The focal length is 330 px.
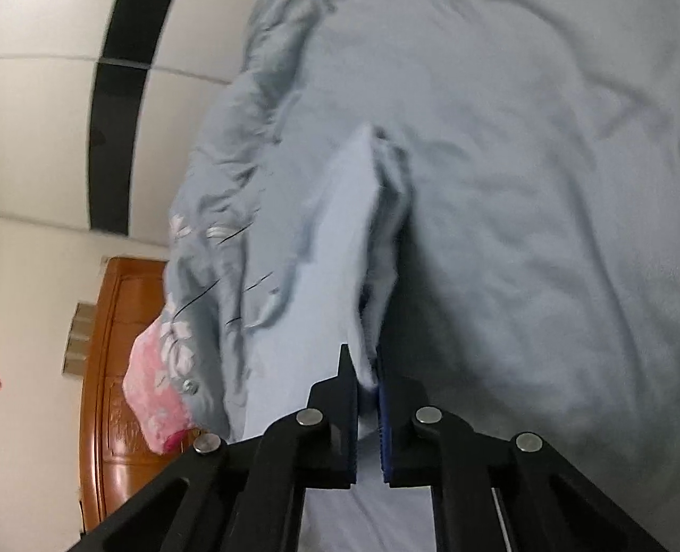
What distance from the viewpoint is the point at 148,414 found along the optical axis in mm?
680

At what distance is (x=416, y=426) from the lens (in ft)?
0.247

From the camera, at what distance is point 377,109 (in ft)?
0.817

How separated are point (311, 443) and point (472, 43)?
214mm

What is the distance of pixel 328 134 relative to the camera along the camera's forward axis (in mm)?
339

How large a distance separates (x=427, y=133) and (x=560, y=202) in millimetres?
107

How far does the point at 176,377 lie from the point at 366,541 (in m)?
0.527

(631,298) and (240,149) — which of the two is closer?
(631,298)

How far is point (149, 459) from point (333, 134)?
4.325ft

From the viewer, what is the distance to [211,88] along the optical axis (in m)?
1.142

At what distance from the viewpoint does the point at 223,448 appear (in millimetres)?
67

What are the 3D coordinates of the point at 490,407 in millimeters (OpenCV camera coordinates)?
(67, 60, 128)

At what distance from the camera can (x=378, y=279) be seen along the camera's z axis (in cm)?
16.4

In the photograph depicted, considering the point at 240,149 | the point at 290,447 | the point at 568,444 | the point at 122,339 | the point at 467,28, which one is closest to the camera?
the point at 290,447

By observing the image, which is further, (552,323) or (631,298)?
(552,323)

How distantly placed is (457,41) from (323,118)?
222 millimetres

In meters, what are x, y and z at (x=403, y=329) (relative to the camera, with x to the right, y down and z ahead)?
(0.037, 0.031, 0.187)

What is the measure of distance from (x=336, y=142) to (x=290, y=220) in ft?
0.418

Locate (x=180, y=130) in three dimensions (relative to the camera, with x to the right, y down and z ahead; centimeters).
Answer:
(-74.0, -65.3, 125.9)

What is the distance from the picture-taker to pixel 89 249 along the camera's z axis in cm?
150.1

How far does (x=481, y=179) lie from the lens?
0.477 feet

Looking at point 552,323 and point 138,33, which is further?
point 138,33

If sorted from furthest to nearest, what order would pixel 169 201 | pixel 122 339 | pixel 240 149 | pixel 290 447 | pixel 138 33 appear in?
pixel 169 201 > pixel 122 339 > pixel 138 33 > pixel 240 149 > pixel 290 447
